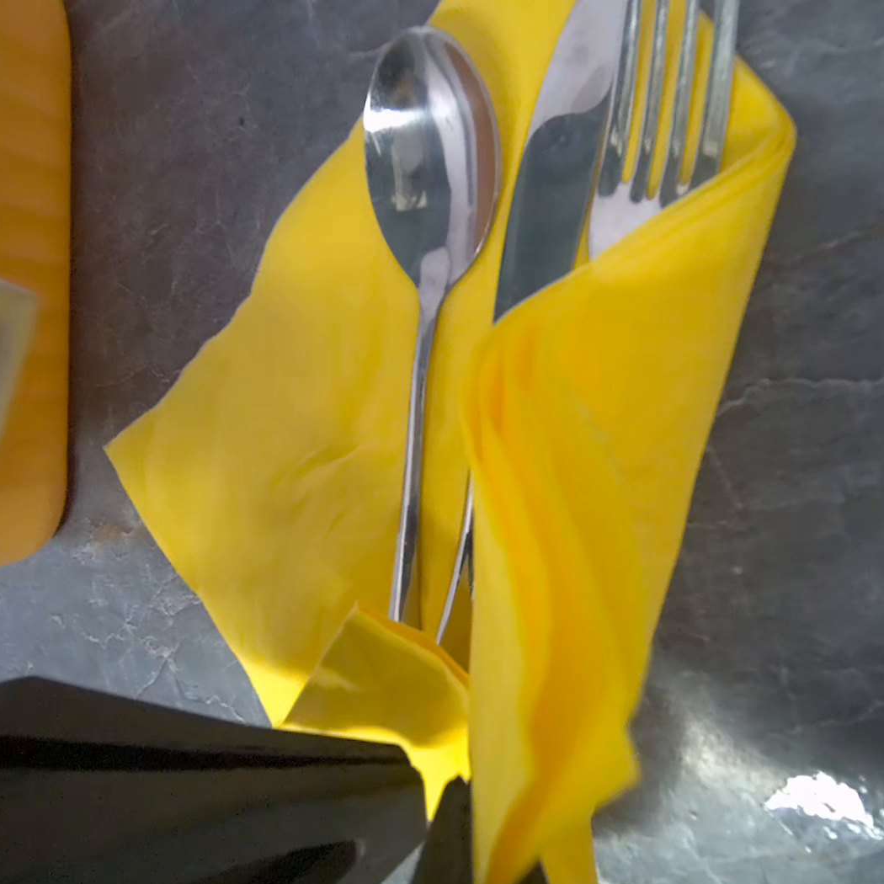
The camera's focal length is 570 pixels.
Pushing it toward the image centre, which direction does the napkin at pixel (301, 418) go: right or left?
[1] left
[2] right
2
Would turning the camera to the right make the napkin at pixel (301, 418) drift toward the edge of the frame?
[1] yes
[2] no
1
